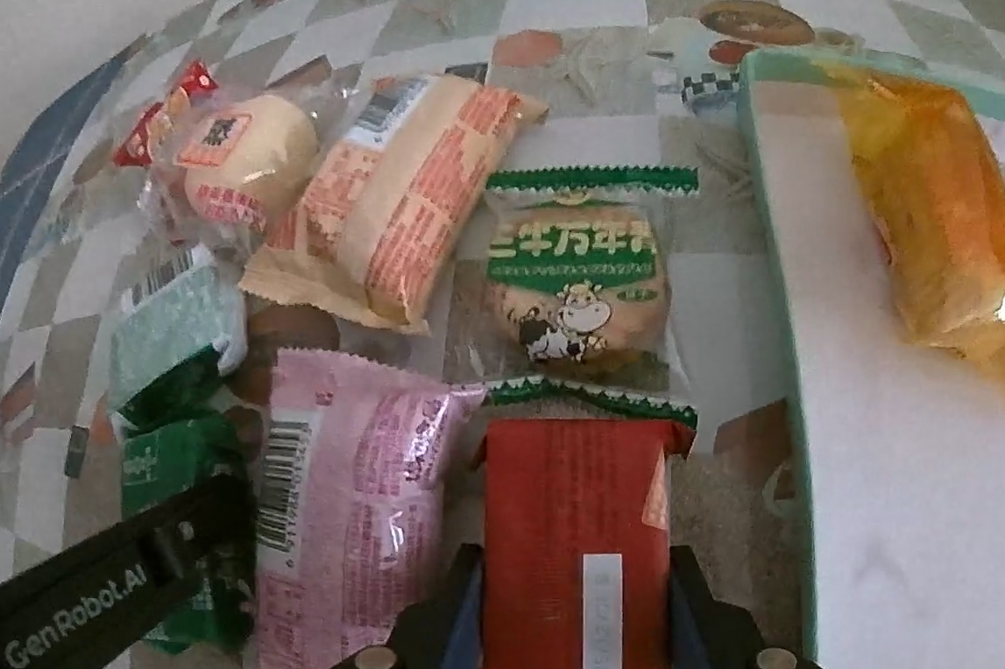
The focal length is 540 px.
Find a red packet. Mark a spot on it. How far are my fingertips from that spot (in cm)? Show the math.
Where the fingertips would meet: pixel (573, 564), depth ≈ 12.9 cm
Red packet: pixel (582, 553), depth ≈ 11.0 cm
Ahead = object depth - fingertip depth = 11.0 - 12.9 = -1.9 cm
Right of the fingertips ≈ 0.2 cm
Down from the fingertips ≈ -0.8 cm
Total distance = sqrt(ahead^2 + right^2 + down^2) = sqrt((-1.9)^2 + 0.2^2 + (-0.8)^2) = 2.1 cm
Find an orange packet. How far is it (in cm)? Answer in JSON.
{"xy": [945, 221], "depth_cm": 10.3}
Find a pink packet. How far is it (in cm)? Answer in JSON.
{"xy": [358, 501], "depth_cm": 11.2}
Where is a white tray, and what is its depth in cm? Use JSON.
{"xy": [998, 545], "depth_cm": 12.0}
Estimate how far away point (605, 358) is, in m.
0.13
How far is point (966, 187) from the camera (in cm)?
10.2
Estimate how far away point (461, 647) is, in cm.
8.9
